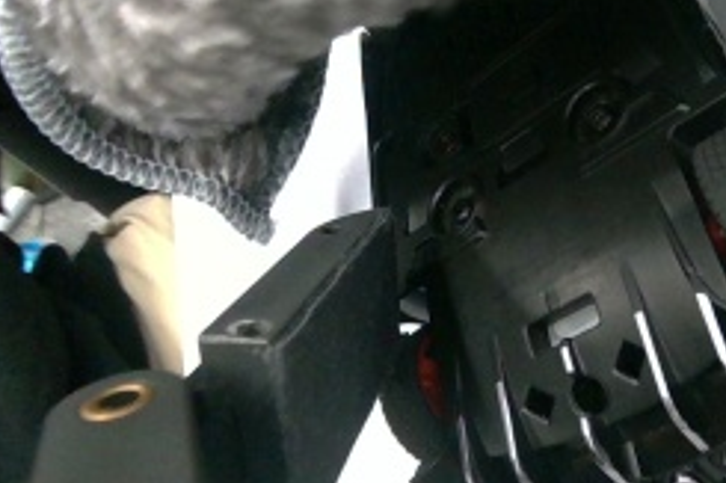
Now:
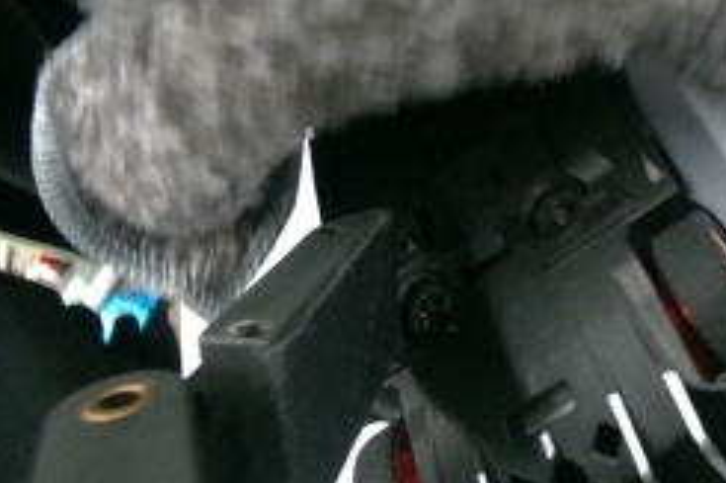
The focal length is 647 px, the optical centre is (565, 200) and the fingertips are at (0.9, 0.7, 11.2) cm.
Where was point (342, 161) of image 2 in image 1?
[385, 56]
